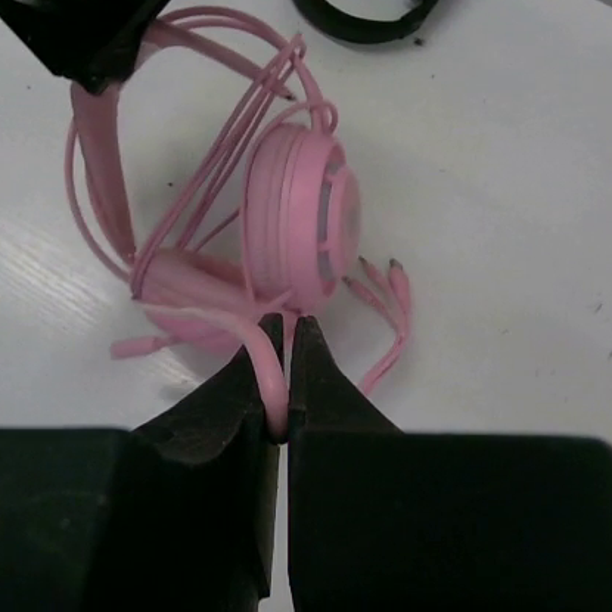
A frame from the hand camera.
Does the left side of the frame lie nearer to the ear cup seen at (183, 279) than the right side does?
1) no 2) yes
2)
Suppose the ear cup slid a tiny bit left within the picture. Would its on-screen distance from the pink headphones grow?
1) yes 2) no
1)
